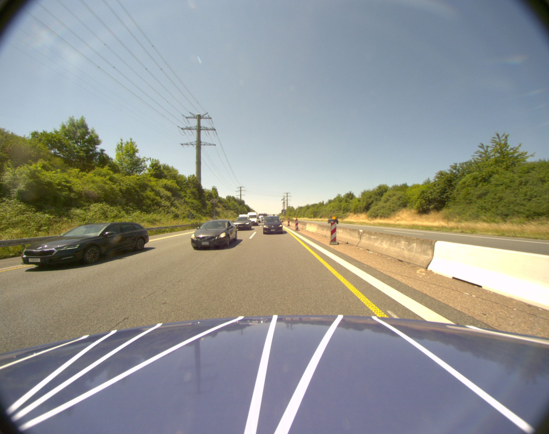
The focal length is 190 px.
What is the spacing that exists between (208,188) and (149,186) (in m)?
33.9

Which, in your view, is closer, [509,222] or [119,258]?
[119,258]

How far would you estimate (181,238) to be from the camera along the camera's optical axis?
15813mm

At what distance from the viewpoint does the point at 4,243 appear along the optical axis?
9.05 meters

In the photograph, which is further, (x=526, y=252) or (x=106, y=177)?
(x=106, y=177)

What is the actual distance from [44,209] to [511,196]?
4328 cm

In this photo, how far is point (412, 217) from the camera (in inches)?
1379

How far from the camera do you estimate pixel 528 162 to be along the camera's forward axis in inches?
901

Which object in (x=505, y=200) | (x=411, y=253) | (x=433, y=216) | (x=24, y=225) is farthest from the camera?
(x=433, y=216)

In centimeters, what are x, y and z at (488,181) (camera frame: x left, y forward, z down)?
(-2775, 2512, -492)

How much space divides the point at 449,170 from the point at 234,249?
37.9 metres

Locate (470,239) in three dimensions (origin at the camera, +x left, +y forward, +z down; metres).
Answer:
(-15.37, 15.24, 1.58)

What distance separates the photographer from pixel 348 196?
71.7 meters

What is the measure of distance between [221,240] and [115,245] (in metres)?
4.25

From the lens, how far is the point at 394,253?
664cm

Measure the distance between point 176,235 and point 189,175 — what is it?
42.6 meters

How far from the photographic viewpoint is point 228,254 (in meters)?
8.56

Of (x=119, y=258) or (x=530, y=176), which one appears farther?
(x=530, y=176)

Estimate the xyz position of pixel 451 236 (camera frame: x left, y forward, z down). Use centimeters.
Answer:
(-1553, 1706, 154)

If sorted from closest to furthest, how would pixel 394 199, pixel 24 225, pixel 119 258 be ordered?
pixel 119 258 < pixel 24 225 < pixel 394 199

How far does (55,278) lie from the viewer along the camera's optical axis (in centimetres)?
572

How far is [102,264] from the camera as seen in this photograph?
24.3 feet

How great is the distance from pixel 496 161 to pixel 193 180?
59648 millimetres
